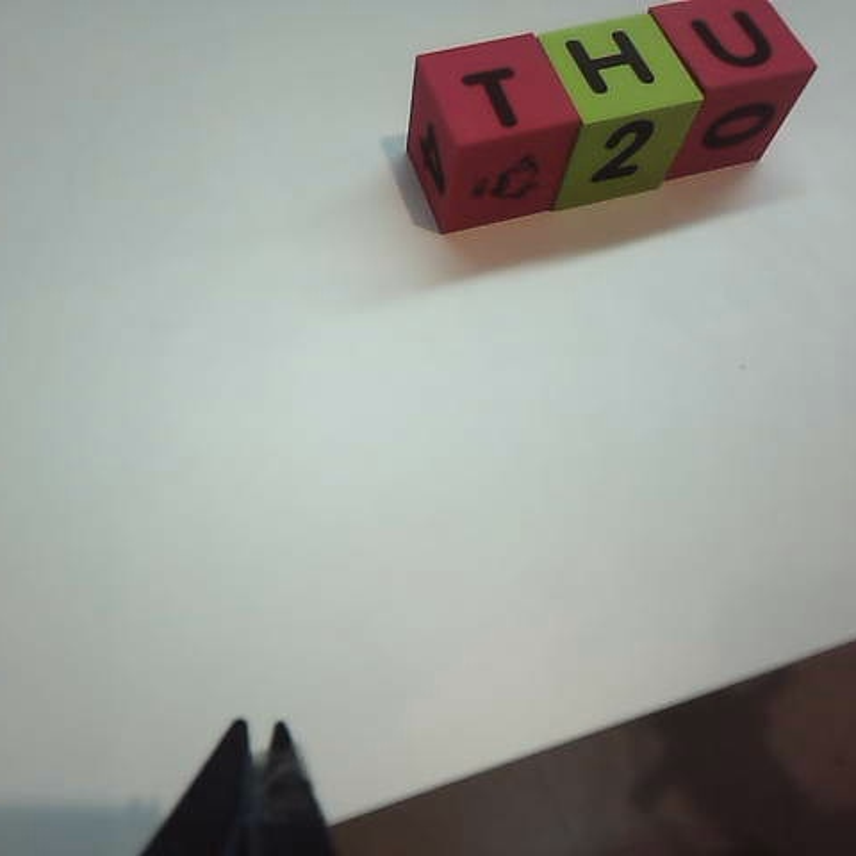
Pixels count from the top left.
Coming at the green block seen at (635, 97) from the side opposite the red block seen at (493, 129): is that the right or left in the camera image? right
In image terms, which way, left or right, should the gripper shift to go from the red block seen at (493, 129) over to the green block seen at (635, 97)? right
